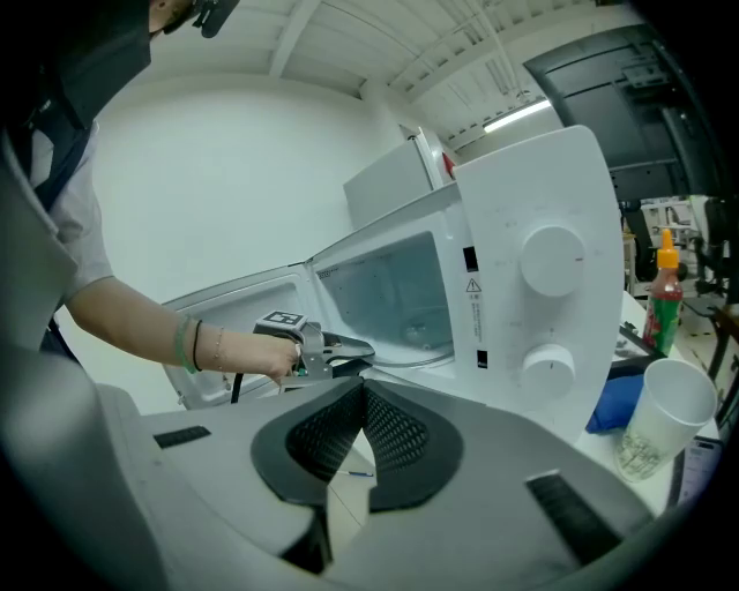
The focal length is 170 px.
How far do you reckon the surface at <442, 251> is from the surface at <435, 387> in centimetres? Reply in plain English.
Roughly 18.6 centimetres.
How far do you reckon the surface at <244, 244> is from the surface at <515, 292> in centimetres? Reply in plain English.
Roughly 99.3 centimetres.
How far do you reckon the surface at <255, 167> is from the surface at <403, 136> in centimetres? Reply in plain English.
Roughly 126.8 centimetres.
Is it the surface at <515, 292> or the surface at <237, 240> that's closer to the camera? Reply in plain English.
The surface at <515, 292> is nearer.
